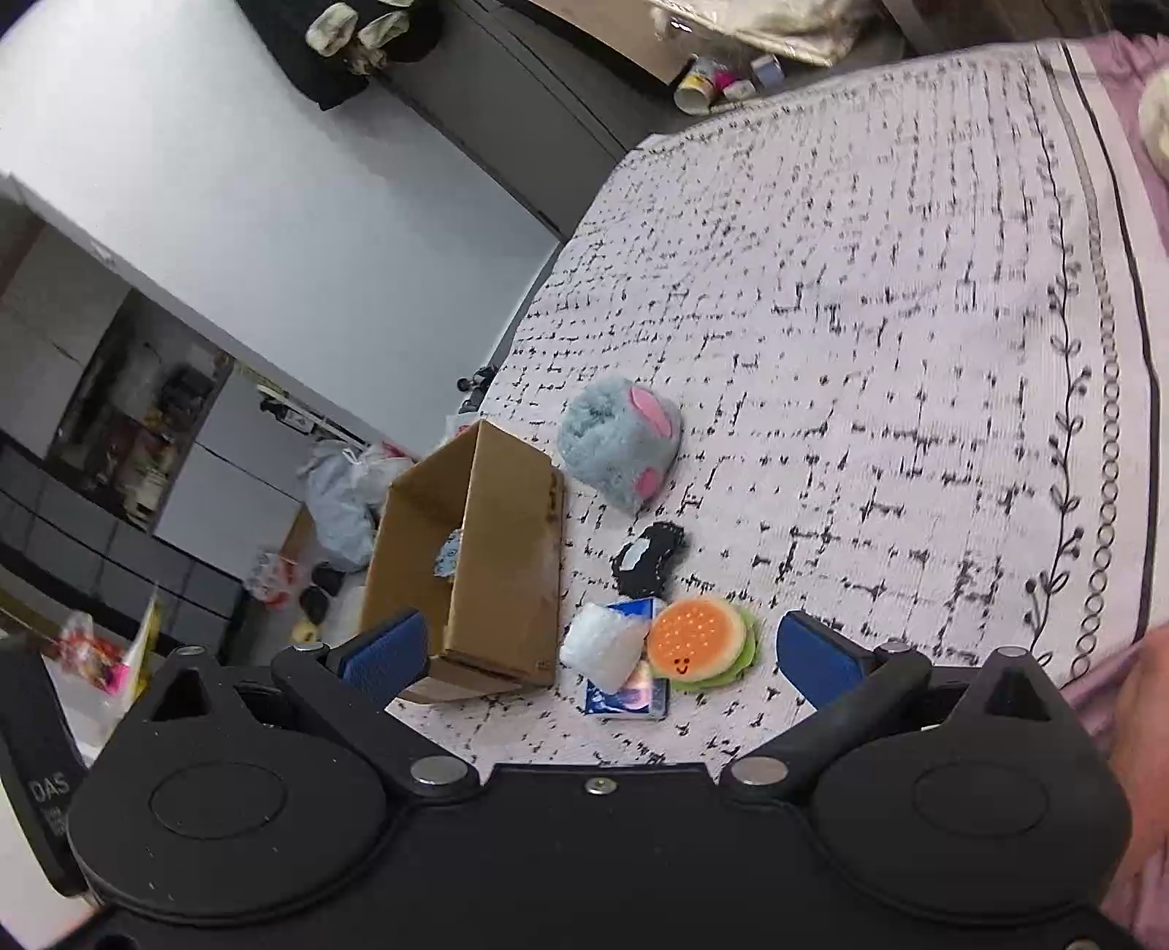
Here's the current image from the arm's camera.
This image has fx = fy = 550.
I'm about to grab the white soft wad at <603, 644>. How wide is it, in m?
0.04 m

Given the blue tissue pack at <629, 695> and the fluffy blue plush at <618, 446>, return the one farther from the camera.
the fluffy blue plush

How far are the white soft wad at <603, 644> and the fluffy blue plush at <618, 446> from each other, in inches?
5 in

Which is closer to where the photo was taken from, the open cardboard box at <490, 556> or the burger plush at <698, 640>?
the burger plush

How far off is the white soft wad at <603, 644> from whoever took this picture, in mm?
276 mm

